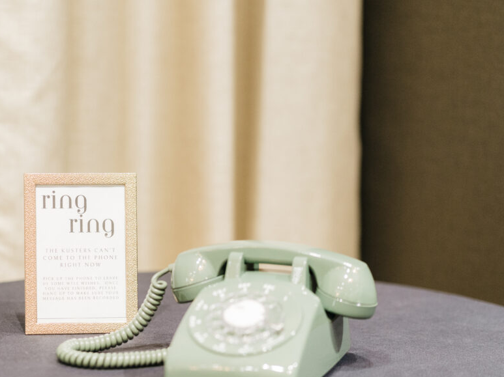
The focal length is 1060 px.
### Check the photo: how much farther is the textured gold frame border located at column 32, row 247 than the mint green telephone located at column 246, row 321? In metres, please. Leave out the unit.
0.168

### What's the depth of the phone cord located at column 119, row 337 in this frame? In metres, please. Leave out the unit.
1.170

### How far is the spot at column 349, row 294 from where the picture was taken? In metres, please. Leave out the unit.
1.089

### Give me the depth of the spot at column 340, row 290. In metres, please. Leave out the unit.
1.093

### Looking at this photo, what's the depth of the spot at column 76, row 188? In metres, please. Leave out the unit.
1.235

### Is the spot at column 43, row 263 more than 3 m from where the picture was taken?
no

